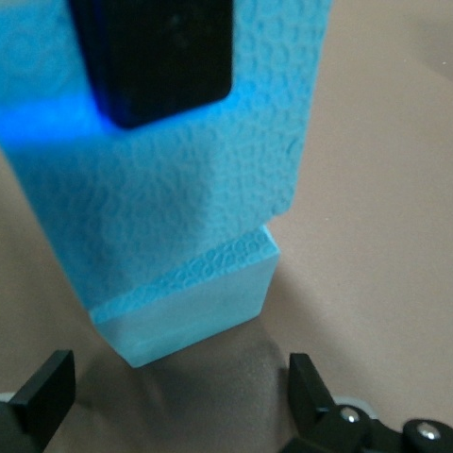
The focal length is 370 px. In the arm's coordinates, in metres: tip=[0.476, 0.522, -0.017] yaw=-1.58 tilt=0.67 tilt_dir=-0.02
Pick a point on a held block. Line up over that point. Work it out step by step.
Held block: at (188, 160)
Spot straight below the gripper: (184, 360)
Gap right in the image ≈ 0.006 m
Gap up in the image ≈ 0.015 m
Image right, in the arm's axes = (cos(yaw), sin(yaw)) = (cos(-1.58), sin(-1.58)) = (-0.009, -1.000)
Image up, in the arm's axes = (-sin(yaw), cos(yaw)) = (1.000, -0.009)
Move = gap right × image right + gap up × image up = 0.006 × (-0.009, -1.000) + 0.015 × (1.000, -0.009) = (0.015, -0.006) m
New position = tip + move = (0.476, 0.522) + (0.015, -0.006) = (0.491, 0.516) m
Distance to move = √(0.015² + (-0.006)²) = 0.016 m
Lined up before moving (within 0.02 m)? 0.016 < 0.02, so yes
